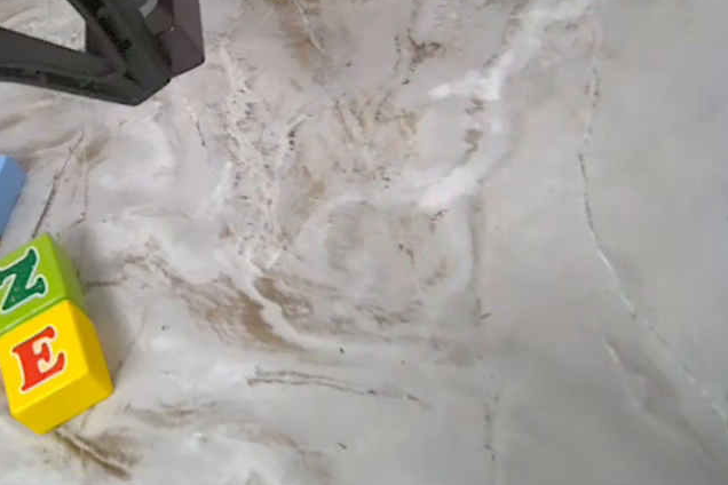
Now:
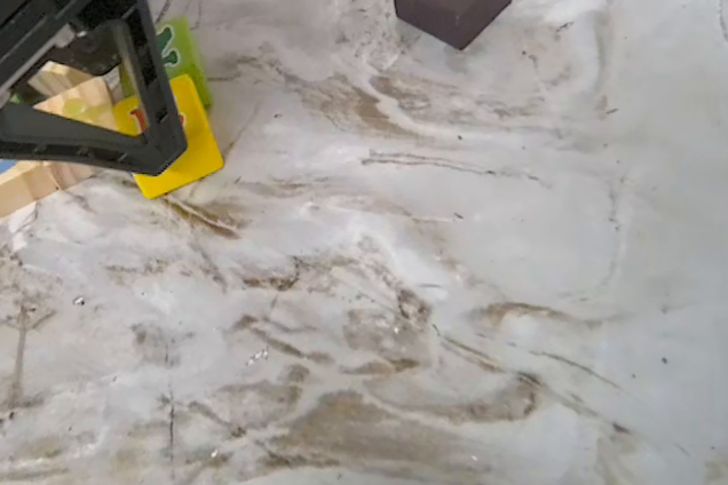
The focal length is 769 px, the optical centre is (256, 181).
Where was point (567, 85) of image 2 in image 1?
[442, 285]
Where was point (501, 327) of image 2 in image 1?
out of view
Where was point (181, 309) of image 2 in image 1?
out of view
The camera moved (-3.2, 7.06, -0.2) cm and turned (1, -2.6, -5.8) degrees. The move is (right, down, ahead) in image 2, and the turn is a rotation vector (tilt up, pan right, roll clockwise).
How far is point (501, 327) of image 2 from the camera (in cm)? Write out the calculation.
Same point in image 1: out of view, so can't triangulate
Depth by eye ≈ 20.6 cm
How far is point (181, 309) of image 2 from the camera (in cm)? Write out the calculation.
Same point in image 1: out of view, so can't triangulate
Depth by eye ≈ 23.4 cm
